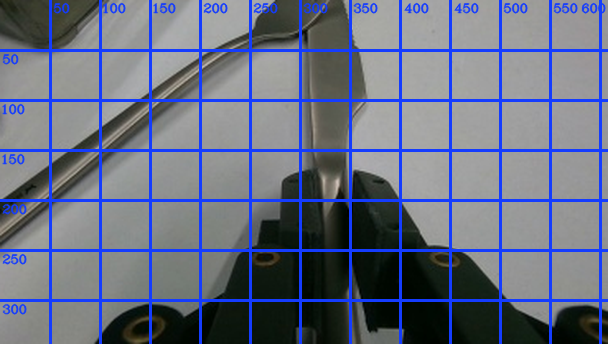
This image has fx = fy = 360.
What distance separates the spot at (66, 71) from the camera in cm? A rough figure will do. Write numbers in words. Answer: thirteen centimetres
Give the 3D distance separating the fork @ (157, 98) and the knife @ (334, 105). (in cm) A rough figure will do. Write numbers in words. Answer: seven centimetres
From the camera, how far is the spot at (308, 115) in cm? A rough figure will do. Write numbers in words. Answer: twelve centimetres
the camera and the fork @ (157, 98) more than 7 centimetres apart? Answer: yes
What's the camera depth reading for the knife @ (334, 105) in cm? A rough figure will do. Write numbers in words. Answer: twelve centimetres
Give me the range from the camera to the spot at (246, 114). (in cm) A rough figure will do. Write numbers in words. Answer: thirteen centimetres
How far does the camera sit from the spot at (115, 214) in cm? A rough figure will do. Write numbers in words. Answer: eleven centimetres
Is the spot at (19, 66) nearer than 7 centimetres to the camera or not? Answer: no
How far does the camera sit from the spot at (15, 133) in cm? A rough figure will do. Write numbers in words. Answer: twelve centimetres
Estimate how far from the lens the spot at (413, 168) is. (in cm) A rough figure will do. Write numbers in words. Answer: twelve centimetres
